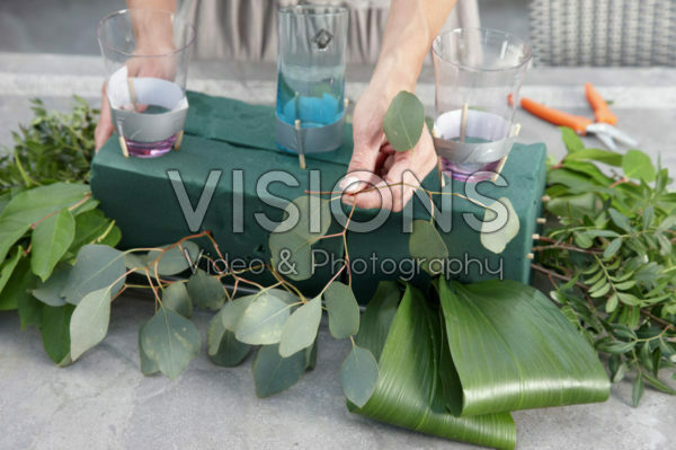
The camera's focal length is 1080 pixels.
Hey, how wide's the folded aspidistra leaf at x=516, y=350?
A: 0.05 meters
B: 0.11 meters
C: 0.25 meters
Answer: B
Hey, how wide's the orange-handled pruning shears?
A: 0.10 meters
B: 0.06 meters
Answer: B
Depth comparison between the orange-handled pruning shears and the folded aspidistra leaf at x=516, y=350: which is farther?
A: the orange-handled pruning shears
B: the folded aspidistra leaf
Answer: A
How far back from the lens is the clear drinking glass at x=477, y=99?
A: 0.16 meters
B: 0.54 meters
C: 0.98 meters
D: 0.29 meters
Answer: C
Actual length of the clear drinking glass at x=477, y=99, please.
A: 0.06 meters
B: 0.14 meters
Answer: B
